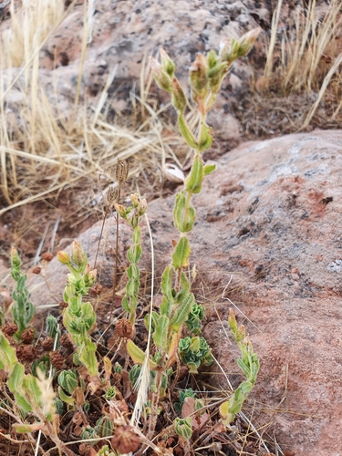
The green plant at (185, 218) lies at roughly 390 mm from the camera.
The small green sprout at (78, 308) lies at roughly 417 mm from the camera.
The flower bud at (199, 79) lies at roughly 355 mm from the camera.
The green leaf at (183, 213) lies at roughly 391 mm from the camera.
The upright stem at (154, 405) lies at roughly 428 mm from the camera.
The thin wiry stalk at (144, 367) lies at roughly 424 mm from the camera.
